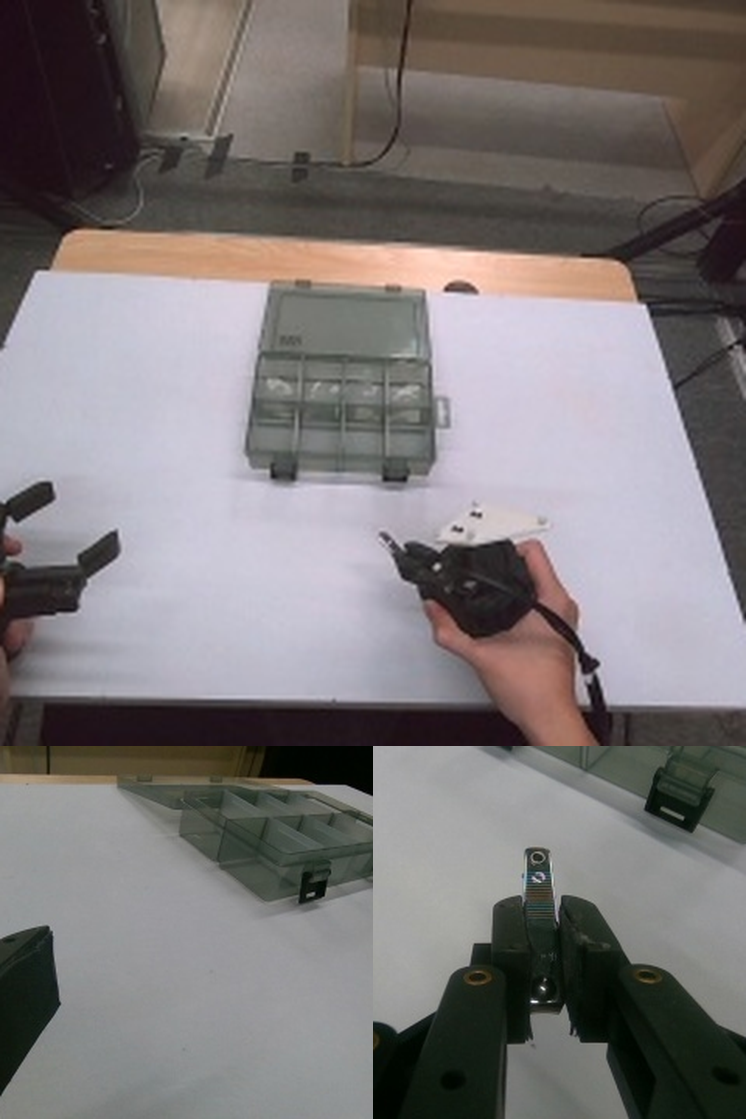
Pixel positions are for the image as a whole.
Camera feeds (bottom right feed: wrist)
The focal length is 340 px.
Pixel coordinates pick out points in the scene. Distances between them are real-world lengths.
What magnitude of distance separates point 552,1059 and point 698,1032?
0.081 m

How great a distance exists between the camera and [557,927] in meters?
0.098

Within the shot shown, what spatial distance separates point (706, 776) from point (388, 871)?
15.8 cm

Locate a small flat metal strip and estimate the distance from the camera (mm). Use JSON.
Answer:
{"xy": [540, 893], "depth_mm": 105}

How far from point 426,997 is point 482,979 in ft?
0.270

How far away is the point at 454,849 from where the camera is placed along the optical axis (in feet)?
0.581

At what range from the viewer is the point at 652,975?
0.255 ft

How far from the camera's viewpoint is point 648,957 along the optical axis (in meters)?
0.149

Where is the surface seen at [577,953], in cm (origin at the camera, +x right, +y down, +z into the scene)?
(0.4, 0.5, 8.3)

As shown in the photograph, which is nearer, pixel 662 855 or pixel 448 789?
pixel 662 855

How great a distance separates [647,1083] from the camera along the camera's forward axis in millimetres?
68

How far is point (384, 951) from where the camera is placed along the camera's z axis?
0.499 feet

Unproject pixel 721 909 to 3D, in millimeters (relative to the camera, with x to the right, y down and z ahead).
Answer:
(71, -10, 159)

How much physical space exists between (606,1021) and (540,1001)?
1.8 centimetres

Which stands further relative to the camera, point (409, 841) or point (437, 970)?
point (409, 841)

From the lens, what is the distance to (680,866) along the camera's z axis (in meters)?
0.169

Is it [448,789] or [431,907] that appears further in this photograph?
[448,789]

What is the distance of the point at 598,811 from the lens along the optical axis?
0.185m
